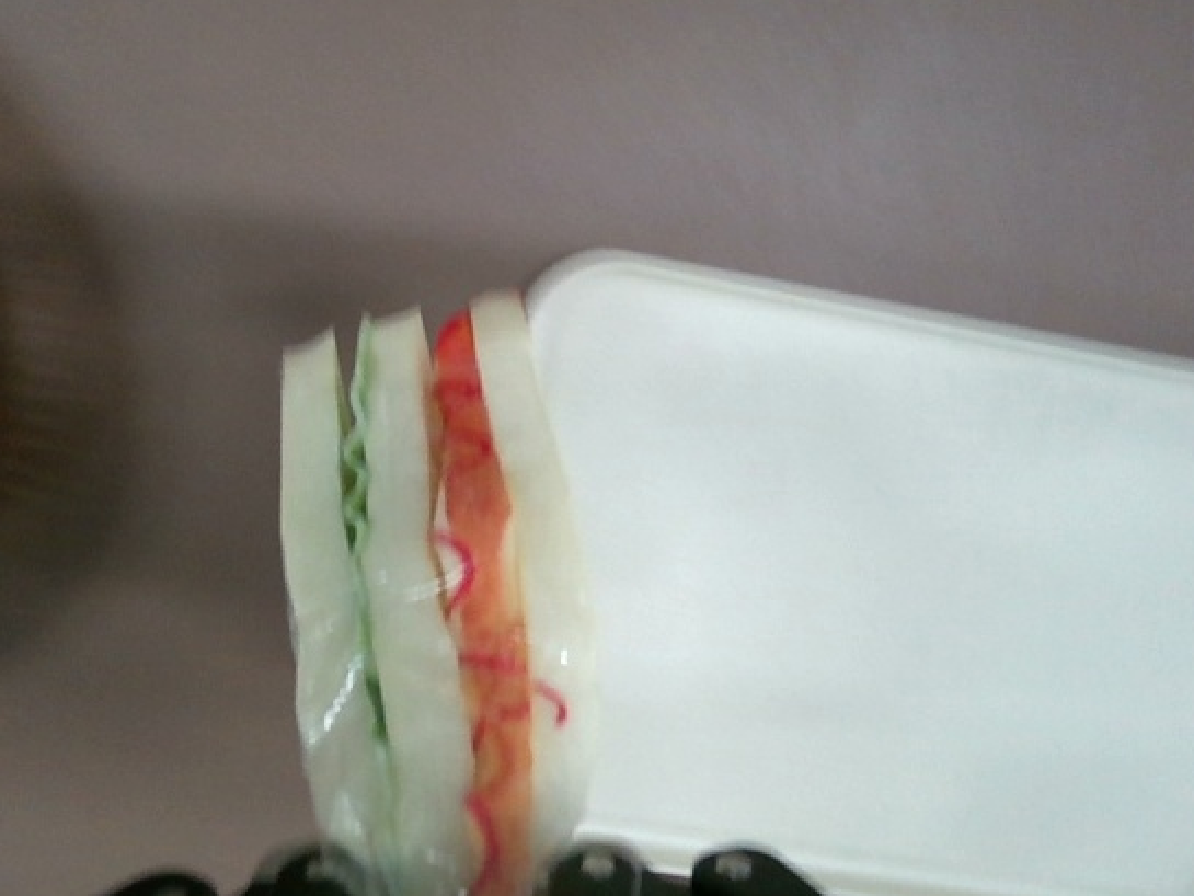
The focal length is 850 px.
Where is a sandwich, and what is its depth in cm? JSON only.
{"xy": [432, 614], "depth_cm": 11.9}
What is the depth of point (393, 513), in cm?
12.5
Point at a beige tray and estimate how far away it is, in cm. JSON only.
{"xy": [914, 614], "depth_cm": 35.3}
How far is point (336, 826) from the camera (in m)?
0.11
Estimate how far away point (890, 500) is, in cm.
33.8
